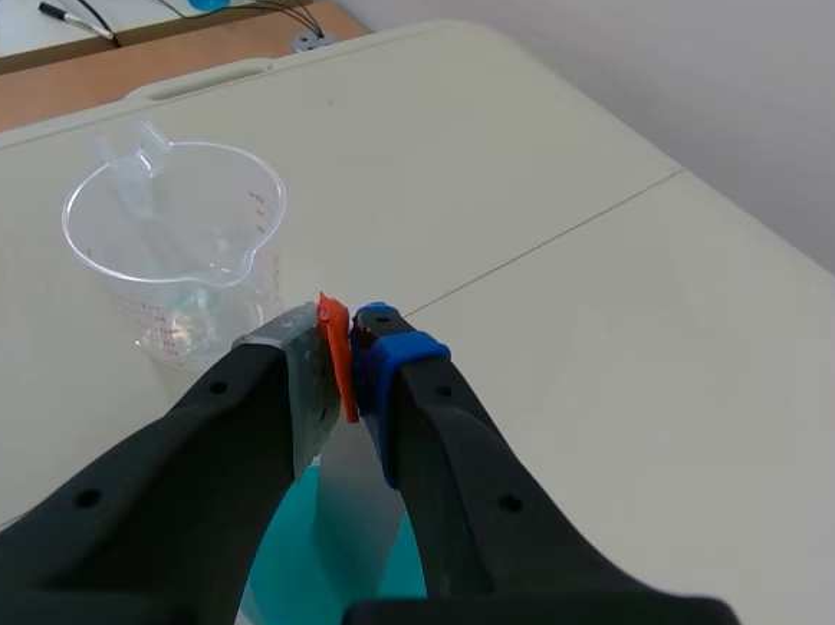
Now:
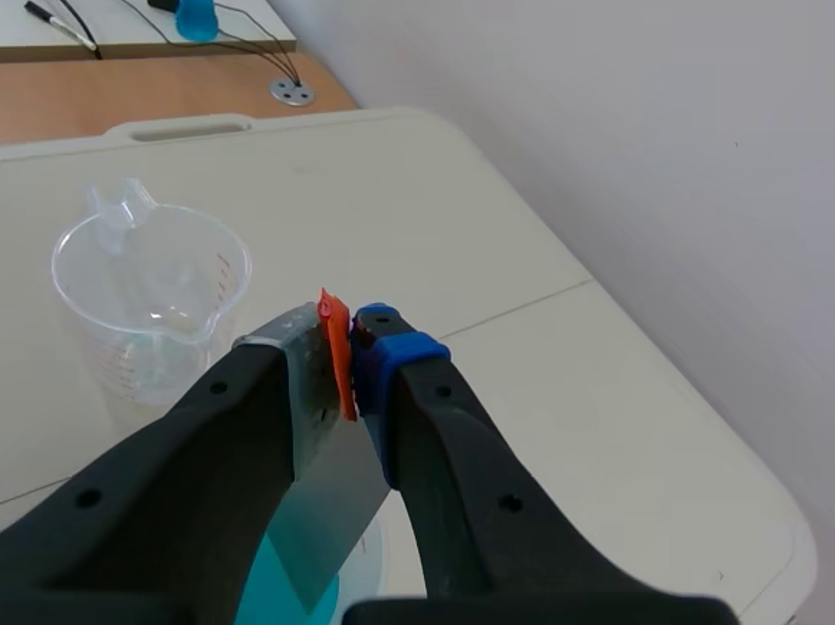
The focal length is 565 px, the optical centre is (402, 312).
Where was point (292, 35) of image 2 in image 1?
out of view
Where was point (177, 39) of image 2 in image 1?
[191, 12]
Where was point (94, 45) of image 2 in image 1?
[110, 33]
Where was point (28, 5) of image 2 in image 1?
[41, 6]
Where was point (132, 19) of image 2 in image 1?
[145, 1]
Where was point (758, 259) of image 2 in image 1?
out of view
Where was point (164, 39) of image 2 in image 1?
[179, 15]
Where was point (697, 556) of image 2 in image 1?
out of view
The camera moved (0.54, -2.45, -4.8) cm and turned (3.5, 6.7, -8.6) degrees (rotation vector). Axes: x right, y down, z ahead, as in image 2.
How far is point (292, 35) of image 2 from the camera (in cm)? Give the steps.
In image 1: out of view, so can't triangulate
Depth ~ 102.1 cm
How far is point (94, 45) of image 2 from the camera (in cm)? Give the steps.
In image 1: (110, 33)
Lens distortion: small
Corrected for the turn = (110, 33) rotated by (-3.5, -6.7, 8.6) degrees = (77, 12)
Parallax in y = 12 - 45 = -33 px
Pixels from centre = 12 - 312 = -300 px
Depth = (focal length * move down - pixels from centre * move ahead) / parallax = (565 * (-2.45) - (-300) * (-4.8)) / (-33) = (-1384.25 - 1440) / (-33) = -2824.25 / (-33) = 85.6 cm
